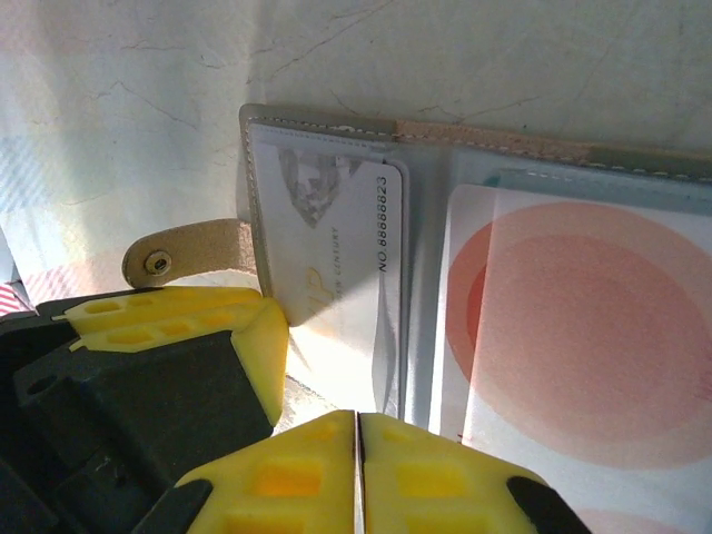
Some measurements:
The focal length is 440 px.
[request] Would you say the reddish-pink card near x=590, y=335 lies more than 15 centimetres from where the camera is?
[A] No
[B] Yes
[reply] [A]
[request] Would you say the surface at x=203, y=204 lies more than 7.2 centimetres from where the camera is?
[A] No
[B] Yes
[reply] [B]
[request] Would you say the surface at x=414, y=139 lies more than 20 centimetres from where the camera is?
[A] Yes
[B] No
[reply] [B]
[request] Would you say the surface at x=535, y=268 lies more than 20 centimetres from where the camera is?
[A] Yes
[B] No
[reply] [B]
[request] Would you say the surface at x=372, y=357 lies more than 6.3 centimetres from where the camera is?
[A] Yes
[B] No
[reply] [A]
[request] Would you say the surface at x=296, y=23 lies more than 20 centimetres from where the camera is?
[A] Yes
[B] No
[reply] [B]
